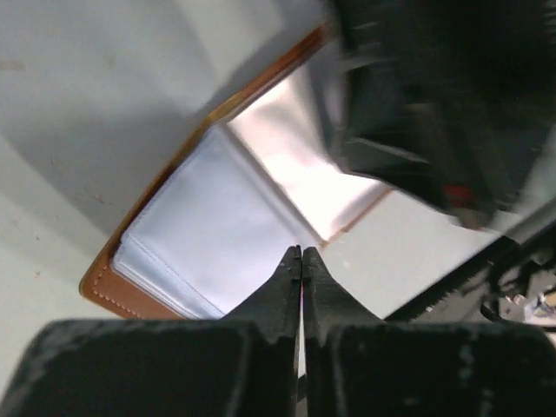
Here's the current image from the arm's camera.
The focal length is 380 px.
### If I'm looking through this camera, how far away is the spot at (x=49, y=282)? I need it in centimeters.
~17.1cm.

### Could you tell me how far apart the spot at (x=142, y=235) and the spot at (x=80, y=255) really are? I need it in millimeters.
~27mm.

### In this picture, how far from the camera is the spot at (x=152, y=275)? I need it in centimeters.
~18.6cm.

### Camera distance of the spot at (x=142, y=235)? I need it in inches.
~7.0in.

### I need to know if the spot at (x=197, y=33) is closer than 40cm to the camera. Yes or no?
Yes.

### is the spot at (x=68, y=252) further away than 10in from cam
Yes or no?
No.

